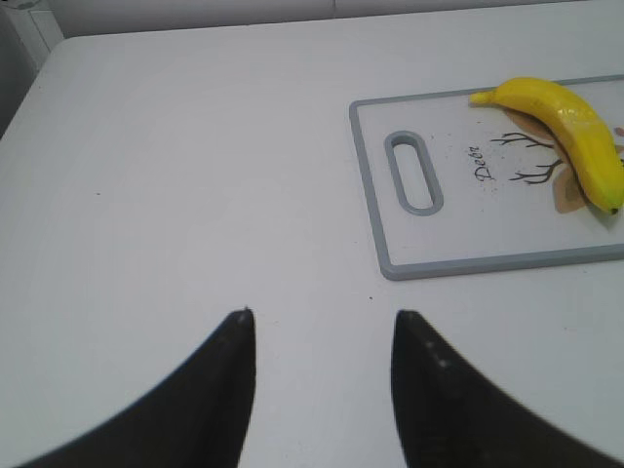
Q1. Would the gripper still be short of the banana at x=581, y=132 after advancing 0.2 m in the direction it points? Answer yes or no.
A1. yes

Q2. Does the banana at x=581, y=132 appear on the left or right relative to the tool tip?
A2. right

